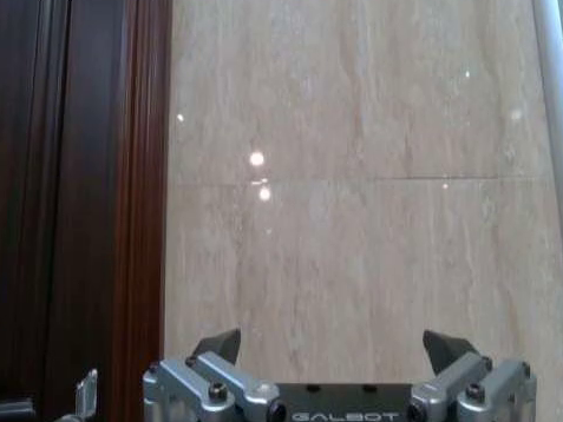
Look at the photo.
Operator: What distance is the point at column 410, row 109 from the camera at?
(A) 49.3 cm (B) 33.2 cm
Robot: A
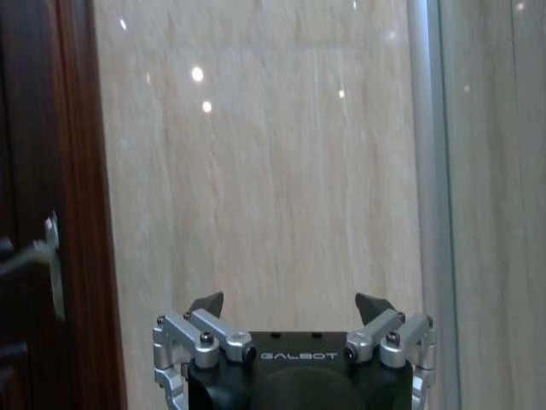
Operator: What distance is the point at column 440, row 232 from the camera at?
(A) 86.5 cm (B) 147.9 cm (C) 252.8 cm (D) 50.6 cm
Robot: D
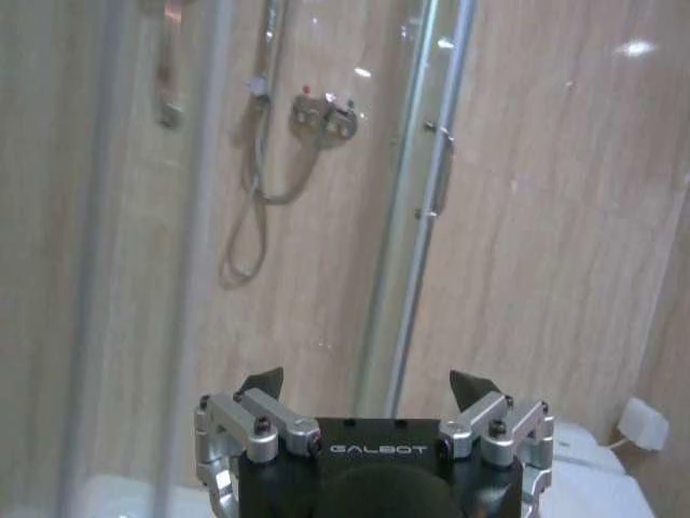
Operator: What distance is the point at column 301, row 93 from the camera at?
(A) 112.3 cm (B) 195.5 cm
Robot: A
